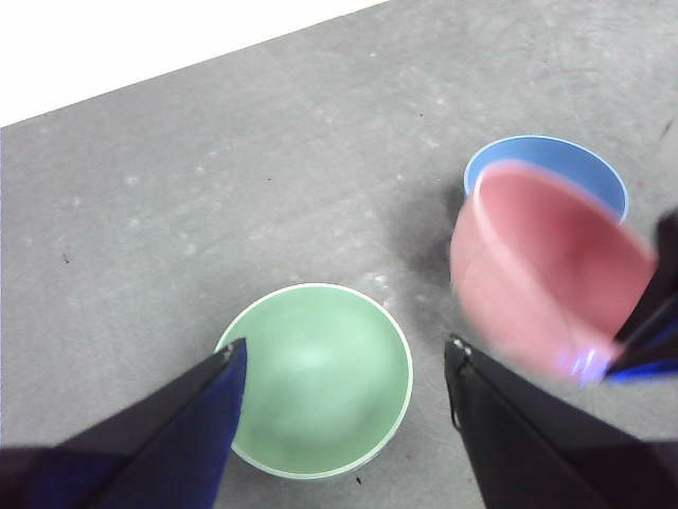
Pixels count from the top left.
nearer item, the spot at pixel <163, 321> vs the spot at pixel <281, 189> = The spot at pixel <163, 321>.
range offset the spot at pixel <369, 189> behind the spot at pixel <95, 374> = 137 millimeters.
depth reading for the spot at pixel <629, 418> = 397 millimeters.
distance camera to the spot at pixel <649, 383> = 414 millimeters.
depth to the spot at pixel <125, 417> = 88 millimeters.
